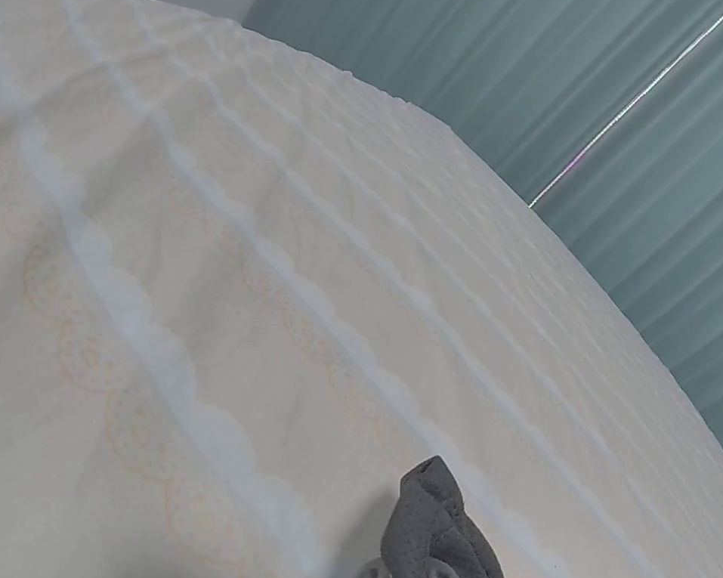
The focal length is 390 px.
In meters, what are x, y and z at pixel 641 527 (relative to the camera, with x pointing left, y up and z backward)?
(-0.206, -0.169, -0.210)

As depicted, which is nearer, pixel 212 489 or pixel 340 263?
pixel 212 489

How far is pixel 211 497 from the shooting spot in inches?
3.69

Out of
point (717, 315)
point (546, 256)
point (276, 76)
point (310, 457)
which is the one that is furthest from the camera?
point (717, 315)

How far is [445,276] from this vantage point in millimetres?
291

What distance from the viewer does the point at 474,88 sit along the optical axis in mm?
1291

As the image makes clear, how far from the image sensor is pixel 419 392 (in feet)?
0.580

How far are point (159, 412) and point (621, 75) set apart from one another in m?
1.455

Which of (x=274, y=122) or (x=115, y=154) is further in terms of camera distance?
(x=274, y=122)

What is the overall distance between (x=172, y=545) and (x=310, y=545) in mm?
39

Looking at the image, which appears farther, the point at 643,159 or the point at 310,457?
the point at 643,159

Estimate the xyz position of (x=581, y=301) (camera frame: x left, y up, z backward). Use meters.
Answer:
(-0.344, -0.011, -0.564)

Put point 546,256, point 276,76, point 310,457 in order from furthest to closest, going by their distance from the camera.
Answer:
point 546,256 > point 276,76 > point 310,457

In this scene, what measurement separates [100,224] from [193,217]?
4.3 centimetres

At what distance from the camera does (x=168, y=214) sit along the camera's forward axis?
16.4 cm

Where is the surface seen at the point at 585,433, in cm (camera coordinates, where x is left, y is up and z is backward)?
(-17.1, -10.6, -25.6)

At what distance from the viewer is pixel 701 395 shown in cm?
107.8

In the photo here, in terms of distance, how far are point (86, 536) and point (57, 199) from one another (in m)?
0.122

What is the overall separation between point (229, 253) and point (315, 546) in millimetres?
122

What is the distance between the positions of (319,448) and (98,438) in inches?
2.69

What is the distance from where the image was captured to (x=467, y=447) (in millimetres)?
167

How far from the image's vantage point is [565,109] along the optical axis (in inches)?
45.19

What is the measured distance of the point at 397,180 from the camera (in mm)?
390
